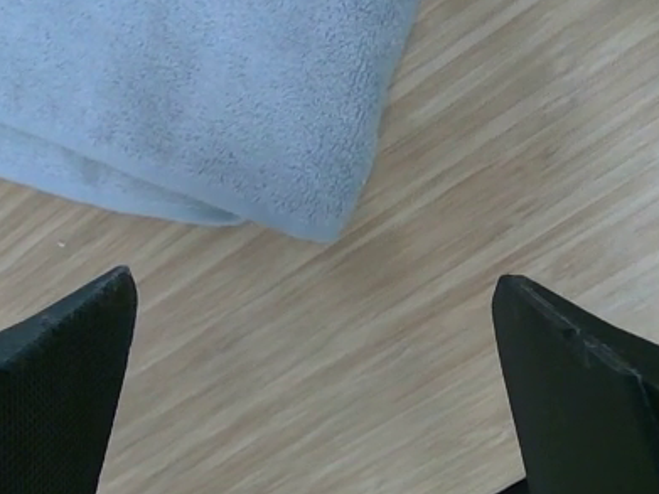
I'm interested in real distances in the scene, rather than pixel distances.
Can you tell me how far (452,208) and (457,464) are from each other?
0.09 m

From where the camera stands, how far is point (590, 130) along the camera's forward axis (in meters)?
0.20

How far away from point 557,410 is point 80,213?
18.8 centimetres

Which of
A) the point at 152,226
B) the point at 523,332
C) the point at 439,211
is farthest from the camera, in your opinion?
the point at 152,226

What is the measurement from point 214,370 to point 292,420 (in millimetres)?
33

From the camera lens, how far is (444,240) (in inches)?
8.54

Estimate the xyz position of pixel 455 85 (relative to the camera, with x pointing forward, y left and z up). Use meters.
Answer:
(0.209, -0.040, 0.052)

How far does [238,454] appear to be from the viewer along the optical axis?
0.798ft

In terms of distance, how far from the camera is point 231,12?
201mm

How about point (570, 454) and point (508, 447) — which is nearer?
point (570, 454)

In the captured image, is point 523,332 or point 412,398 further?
point 412,398

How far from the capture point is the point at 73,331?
0.375ft

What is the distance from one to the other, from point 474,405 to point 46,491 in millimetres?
151

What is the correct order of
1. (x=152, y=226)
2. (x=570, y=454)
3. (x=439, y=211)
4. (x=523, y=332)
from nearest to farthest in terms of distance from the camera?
(x=570, y=454) < (x=523, y=332) < (x=439, y=211) < (x=152, y=226)

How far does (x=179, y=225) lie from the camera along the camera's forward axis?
0.24m

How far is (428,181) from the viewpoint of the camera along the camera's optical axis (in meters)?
0.21

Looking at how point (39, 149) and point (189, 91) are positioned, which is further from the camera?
point (39, 149)

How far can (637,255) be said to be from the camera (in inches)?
8.07

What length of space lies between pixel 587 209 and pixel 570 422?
11.5 centimetres

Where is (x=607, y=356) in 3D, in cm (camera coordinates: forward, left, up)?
(9.7, -4.1, -1.6)

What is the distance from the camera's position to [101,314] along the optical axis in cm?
12.9

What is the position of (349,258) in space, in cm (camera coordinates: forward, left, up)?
(22.4, -0.7, -0.4)
